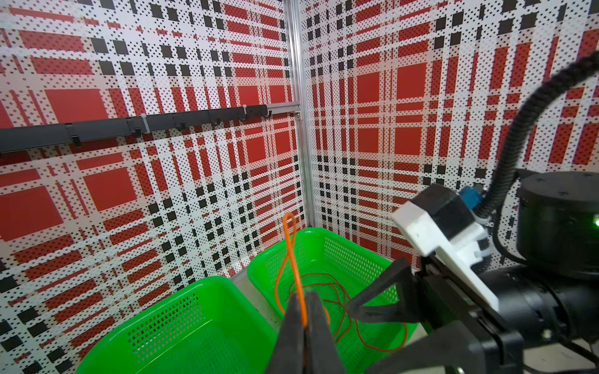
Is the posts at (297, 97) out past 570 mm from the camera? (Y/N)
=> Y
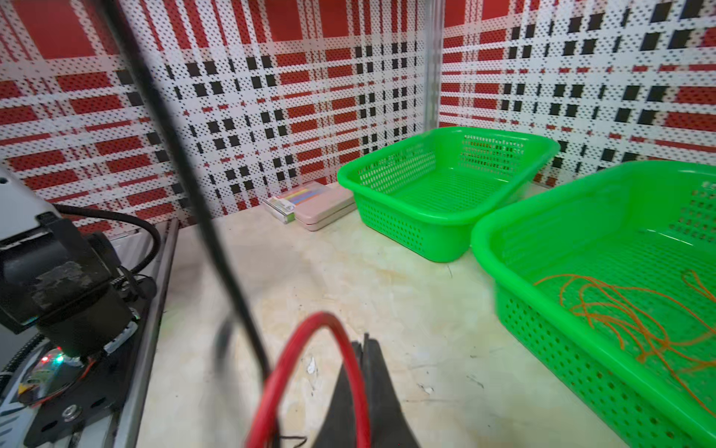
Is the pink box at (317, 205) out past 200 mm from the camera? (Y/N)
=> Y
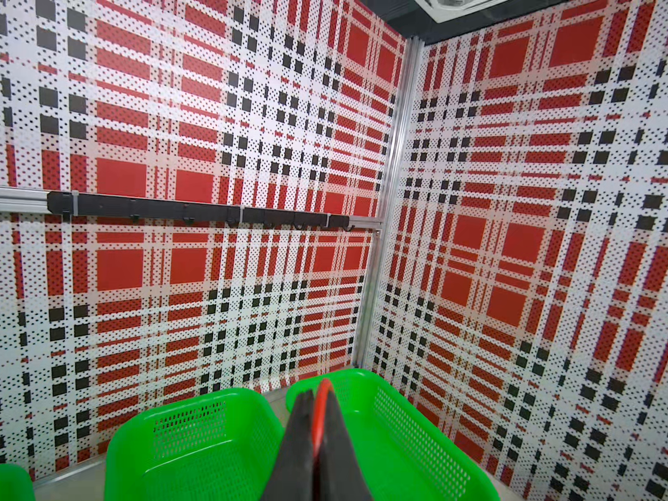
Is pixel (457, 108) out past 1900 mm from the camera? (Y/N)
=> N
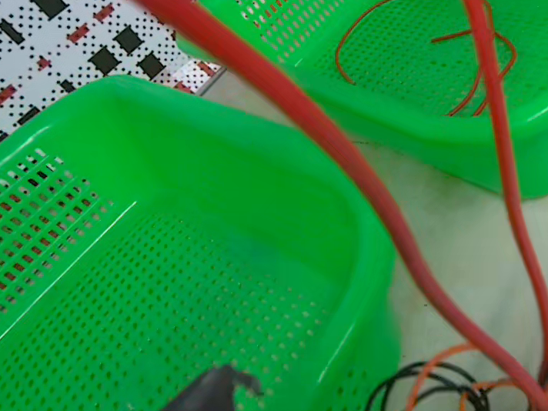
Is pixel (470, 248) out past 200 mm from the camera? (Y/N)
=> Y
